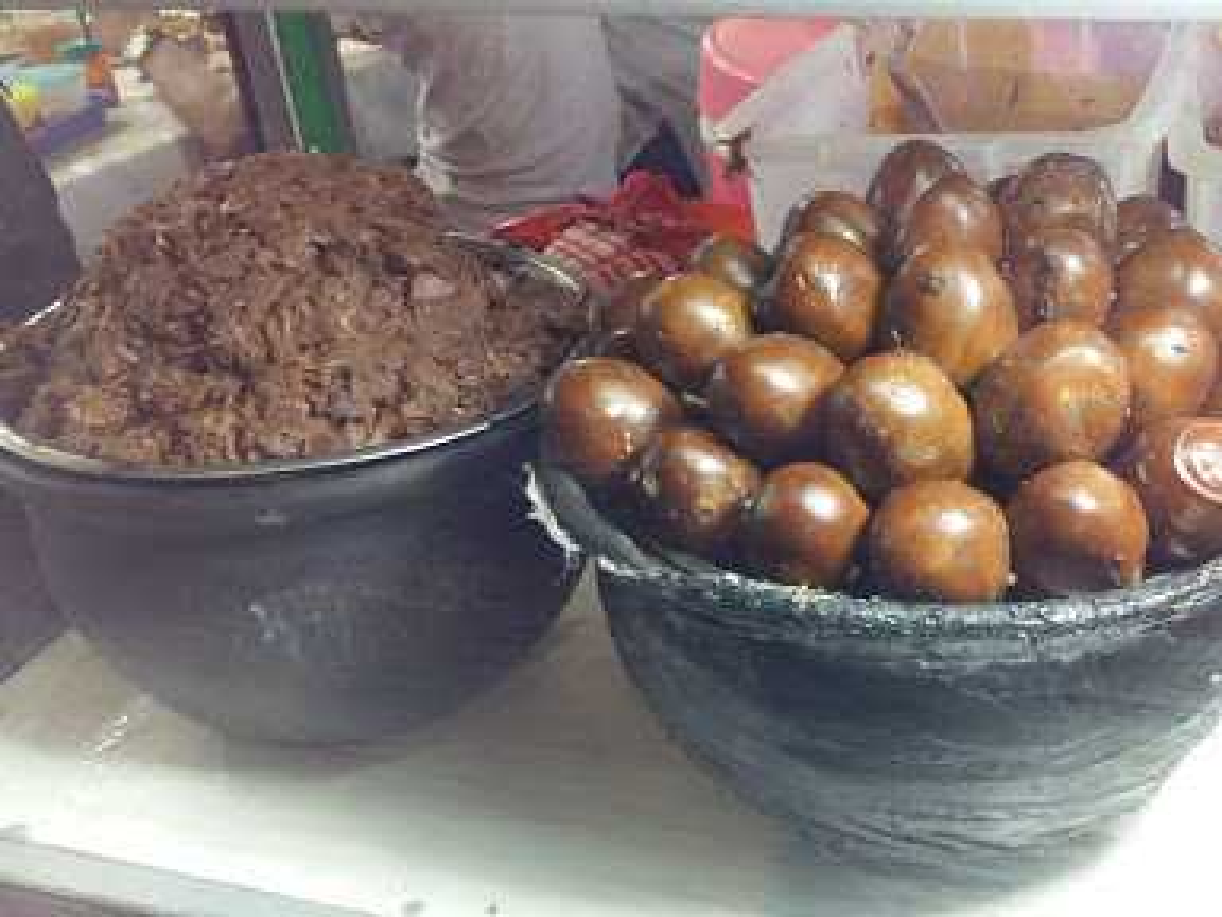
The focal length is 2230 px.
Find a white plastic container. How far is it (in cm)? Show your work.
Location: (981, 154)
Opposite edges: (749, 160), (1179, 97)
Size in the image = √((1179 - 749)² + (160 - 97)²) = 435 px
Real size ≈ 20.3 cm
Distance = focal length × real size / size in the image = 2230 × 20.3 / 435 = 104.1 cm
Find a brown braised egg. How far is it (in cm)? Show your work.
Location: (1051, 399)
Opposite edges: (981, 453), (1118, 351)
Size in the image = √((1118 - 981)² + (453 - 351)²) = 171 px
Real size ≈ 5.7 cm
Distance = focal length × real size / size in the image = 2230 × 5.7 / 171 = 74.3 cm
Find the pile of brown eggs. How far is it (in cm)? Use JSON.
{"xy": [943, 390], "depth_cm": 73.7}
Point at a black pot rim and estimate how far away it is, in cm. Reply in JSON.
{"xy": [975, 619], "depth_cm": 70.6}
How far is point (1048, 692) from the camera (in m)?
0.729
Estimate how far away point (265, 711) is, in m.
0.868
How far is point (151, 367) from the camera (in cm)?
85.4
